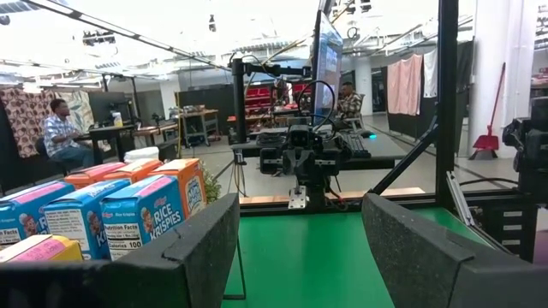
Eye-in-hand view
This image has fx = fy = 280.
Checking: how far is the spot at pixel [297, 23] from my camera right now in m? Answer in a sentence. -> The depth is 5.01m.
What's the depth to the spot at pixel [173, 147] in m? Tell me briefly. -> About 4.56m.
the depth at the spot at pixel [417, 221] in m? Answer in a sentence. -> Its depth is about 0.08m.
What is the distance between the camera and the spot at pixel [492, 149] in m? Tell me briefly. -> 4.03m or so.
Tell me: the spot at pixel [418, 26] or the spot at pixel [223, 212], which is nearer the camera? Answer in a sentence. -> The spot at pixel [223, 212] is nearer the lens.
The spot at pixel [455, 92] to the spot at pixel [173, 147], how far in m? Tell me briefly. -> Approximately 4.41m.
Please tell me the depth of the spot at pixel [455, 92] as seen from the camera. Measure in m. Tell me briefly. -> 0.71m, roughly.
